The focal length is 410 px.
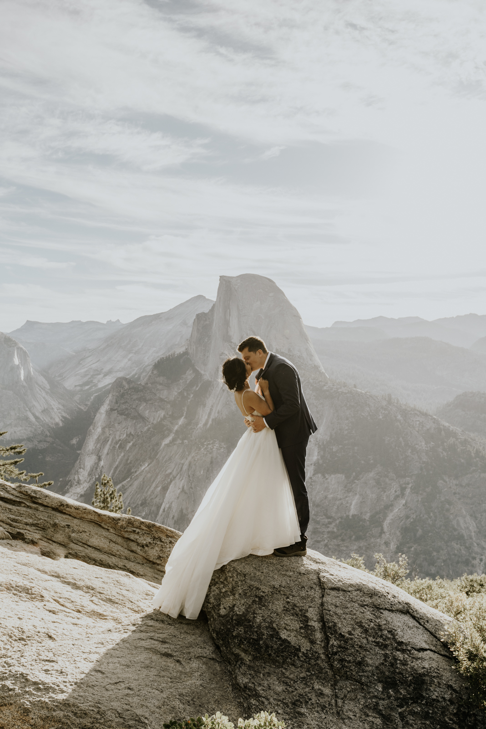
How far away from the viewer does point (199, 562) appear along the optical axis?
6730 millimetres

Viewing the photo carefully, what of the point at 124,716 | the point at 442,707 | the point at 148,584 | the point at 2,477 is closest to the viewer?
the point at 124,716

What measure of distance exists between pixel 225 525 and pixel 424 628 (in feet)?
11.0

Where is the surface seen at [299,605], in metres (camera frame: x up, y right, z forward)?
(-3.65, 0.85, 6.28)

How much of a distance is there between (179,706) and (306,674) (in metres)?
1.82

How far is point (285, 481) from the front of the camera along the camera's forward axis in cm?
711

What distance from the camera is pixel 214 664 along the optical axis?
19.5 feet

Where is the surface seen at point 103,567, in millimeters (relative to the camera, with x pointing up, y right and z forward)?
(-4410, -3051, 9016)

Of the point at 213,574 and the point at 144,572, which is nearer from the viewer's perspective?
the point at 213,574

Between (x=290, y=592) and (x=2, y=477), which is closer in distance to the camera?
(x=290, y=592)

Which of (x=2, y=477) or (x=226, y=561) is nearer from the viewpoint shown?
(x=226, y=561)

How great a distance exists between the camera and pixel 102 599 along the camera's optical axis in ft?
24.3

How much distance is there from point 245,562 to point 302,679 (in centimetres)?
177

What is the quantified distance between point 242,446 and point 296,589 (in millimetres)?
2359

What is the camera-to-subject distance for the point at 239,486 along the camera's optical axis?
6938 mm

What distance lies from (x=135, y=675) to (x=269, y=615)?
2012mm

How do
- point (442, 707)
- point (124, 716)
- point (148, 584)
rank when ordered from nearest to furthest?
point (124, 716) < point (442, 707) < point (148, 584)

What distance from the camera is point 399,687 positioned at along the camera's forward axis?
557 centimetres

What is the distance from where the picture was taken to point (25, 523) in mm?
9586

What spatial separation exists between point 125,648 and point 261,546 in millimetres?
2461

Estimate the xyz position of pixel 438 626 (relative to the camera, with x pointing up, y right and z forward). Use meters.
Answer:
(-3.97, 2.97, 6.27)

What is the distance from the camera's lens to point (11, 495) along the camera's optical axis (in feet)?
33.9

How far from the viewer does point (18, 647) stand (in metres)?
5.21
